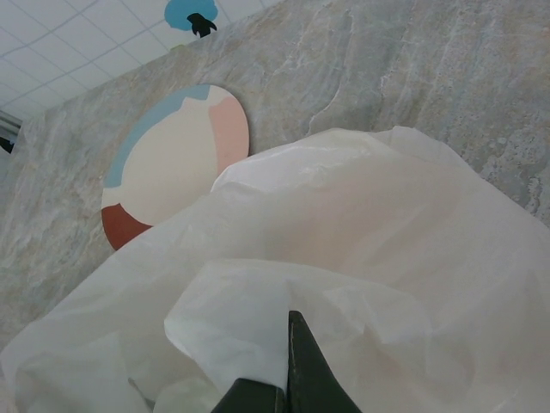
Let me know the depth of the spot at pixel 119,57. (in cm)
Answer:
59.7
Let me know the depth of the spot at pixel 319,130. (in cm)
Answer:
35.7
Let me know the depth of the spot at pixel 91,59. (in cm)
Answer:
60.4
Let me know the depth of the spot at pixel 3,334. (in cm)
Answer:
50.7
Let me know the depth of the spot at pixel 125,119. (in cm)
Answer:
54.8
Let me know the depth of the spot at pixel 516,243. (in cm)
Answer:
22.6
